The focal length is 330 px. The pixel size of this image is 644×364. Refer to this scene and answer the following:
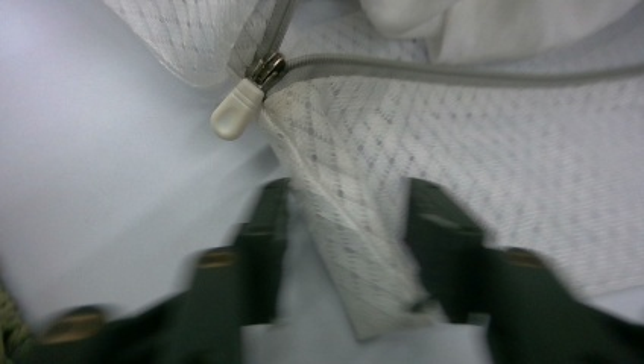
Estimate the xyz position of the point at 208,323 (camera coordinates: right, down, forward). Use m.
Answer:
(-0.018, 0.023, 0.053)

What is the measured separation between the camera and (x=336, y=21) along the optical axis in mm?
146

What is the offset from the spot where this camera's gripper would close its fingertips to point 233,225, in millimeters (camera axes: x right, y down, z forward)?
(-41, 8, 3)

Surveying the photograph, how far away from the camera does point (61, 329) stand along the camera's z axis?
55mm

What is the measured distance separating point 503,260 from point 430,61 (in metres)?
0.09

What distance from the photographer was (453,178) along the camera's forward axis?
10.1 cm

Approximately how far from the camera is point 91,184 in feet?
0.40

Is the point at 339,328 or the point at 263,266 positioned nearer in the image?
the point at 263,266

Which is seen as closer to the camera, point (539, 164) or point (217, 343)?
point (217, 343)

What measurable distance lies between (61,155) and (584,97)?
0.21m

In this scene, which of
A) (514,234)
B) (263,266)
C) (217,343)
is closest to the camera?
(217,343)

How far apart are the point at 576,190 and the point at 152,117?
16.6 centimetres

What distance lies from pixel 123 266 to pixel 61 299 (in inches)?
0.83

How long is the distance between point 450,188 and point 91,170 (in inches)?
5.00

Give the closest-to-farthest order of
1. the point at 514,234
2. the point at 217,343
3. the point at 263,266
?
the point at 217,343 → the point at 263,266 → the point at 514,234

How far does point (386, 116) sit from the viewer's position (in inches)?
4.29

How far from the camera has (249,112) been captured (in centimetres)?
9.6

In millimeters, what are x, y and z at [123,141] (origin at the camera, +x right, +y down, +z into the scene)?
(-76, -16, 126)

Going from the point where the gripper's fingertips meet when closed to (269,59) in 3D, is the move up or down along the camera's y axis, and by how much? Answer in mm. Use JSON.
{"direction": "up", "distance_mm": 46}

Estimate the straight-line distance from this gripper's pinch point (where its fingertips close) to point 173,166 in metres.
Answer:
0.07

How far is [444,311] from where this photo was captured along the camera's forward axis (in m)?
0.07

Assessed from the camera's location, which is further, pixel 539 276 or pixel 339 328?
pixel 339 328

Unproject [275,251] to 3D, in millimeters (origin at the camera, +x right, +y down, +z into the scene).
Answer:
(-10, 15, 70)

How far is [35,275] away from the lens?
0.11 metres

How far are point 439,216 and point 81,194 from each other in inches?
4.85

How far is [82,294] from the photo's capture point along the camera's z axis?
108 mm

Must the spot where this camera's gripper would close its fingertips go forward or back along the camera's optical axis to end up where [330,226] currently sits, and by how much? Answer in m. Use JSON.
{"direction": "back", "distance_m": 0.023}
